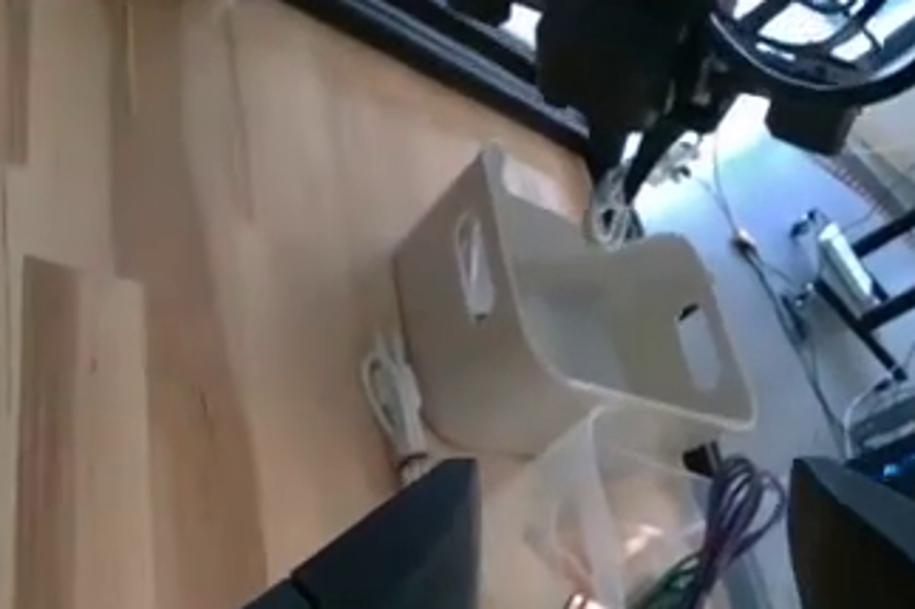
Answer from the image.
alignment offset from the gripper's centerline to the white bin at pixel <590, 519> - 0.1 centimetres to the right, 15.2 centimetres down
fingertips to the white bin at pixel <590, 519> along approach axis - 23.7 centimetres
